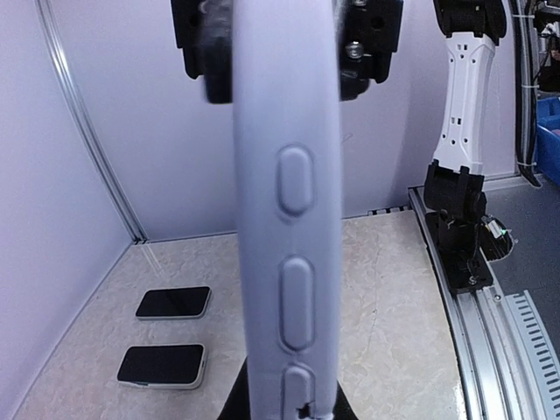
Camera-to-spot at pixel (310,313) range?
4.9 cm.
Do you think the spot at pixel (102,380) or the spot at pixel (428,225) is closer to the camera?
The spot at pixel (102,380).
ok so the spot at pixel (418,59) and the spot at pixel (353,332), which one is further away from the camera in this shot
The spot at pixel (418,59).
Checking: how far is the spot at pixel (127,75) from my camera right now?
60.6 cm.
How far is the spot at pixel (136,291) from where the picture was taken?
58.7 cm.
Work out how far the spot at pixel (428,225) is from the spot at pixel (418,59).
31.8 cm.
